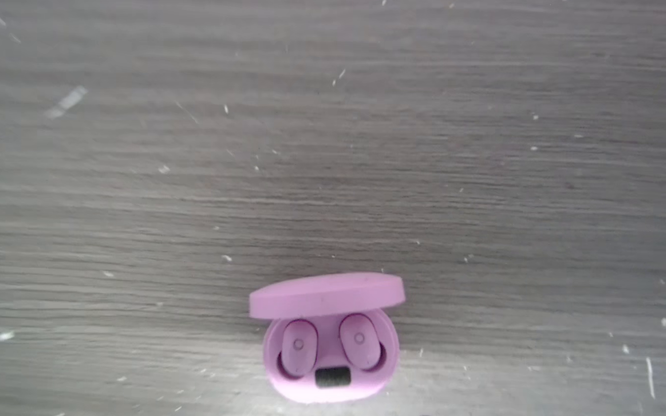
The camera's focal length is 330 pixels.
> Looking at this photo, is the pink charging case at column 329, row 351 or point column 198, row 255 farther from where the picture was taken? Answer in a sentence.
It's point column 198, row 255.
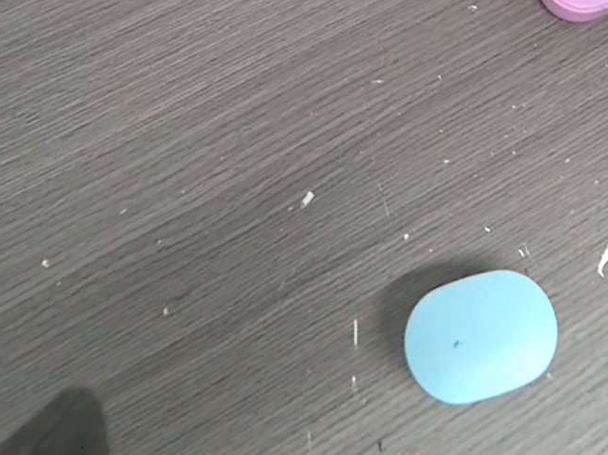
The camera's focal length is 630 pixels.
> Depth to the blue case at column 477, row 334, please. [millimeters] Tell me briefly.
Roughly 242 mm.
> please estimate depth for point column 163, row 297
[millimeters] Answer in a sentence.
I'd say 289 mm.
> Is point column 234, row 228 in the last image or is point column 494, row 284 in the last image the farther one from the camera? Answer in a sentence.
Point column 234, row 228 in the last image is the more distant one.
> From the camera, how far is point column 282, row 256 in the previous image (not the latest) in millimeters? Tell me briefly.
Around 160 mm.
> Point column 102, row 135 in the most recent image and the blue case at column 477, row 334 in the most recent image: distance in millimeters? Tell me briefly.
Around 190 mm.
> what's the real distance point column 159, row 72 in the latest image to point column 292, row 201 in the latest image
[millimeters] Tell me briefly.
Close to 92 mm.
